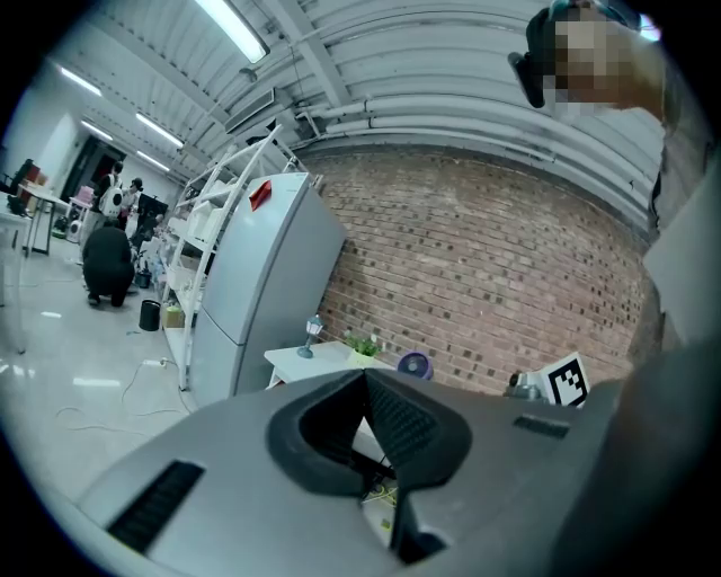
Is the surface at x=516, y=254 located more distant from the camera compared to the grey fridge at x=265, y=286? (yes/no)
yes

What is the distance between the camera and the surface at x=459, y=166? Say it as you would aloud.
forty-one inches

Work out whether the surface at x=399, y=135 or the surface at x=465, y=215 is the more distant one.
the surface at x=399, y=135

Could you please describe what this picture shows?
A fisheye view from above a gripper shows an indoor workspace with a refrigerator, white shelving, a small white table by a brick wall, and several people in the background.

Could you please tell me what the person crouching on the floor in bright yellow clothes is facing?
The person crouching on the floor is actually wearing dark clothes, not bright yellow ones.

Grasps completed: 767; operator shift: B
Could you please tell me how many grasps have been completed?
767 grasps

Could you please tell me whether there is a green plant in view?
Yes, there is a green plant in view.

farther from camera: the surface at x=336, y=145 or the surface at x=311, y=280?
the surface at x=336, y=145

